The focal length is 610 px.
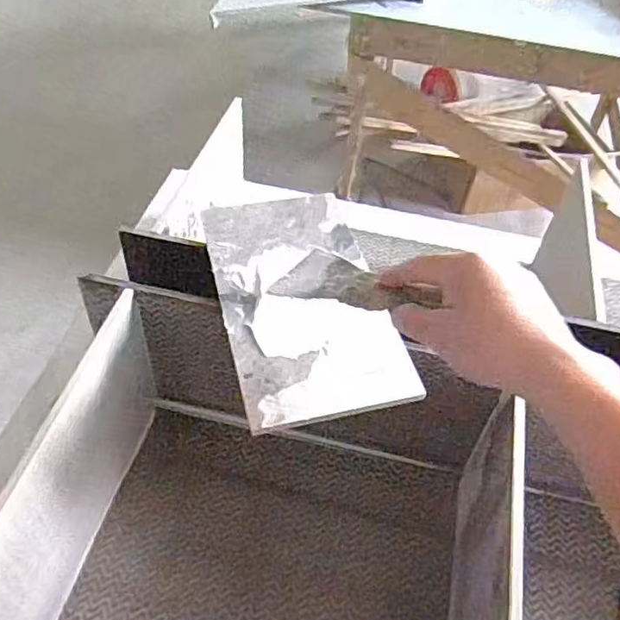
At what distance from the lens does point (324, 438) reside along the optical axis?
27.99 inches

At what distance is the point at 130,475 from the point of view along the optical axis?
2.174 feet

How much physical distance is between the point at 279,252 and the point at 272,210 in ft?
0.233

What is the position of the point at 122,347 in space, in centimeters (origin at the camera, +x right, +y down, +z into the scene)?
(-18.0, 3.6, 59.0)

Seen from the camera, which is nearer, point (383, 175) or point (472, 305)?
point (472, 305)

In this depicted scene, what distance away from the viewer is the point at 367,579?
0.617 metres

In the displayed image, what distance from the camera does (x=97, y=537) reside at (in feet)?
2.048

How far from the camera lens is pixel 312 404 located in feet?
1.656

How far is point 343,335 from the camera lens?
1.805ft

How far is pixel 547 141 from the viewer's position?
7.532ft

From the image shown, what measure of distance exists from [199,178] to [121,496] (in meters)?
0.377

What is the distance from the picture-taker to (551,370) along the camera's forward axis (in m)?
0.362

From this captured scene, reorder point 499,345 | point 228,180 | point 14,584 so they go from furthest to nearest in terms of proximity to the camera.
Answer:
point 228,180, point 14,584, point 499,345

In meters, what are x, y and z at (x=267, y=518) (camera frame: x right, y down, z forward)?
(-0.044, 0.219, 0.647)

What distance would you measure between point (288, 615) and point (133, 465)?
0.741 feet

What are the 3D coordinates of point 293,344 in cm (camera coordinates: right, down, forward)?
(-1.4, 3.0, 54.2)

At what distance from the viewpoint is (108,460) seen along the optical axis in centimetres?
61.5

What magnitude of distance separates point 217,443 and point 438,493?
0.822 feet

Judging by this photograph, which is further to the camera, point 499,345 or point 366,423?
point 366,423

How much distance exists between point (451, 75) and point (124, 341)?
223.2cm

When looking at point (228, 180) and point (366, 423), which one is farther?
point (228, 180)

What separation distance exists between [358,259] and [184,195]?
22.8 cm

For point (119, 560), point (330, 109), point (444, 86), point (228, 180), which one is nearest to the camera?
point (119, 560)
